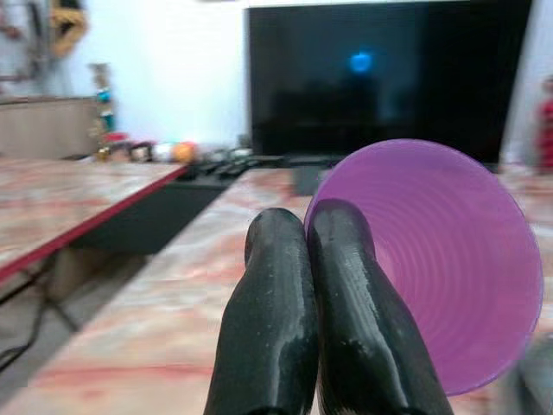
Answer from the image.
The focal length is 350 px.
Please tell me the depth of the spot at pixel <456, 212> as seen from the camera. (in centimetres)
12.4 centimetres
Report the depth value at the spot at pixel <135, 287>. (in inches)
16.8 inches
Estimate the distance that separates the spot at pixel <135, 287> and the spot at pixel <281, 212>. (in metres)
0.384 metres
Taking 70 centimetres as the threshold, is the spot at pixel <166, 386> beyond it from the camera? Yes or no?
no
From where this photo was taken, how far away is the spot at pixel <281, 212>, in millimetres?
99 millimetres
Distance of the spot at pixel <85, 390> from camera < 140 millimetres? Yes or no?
no
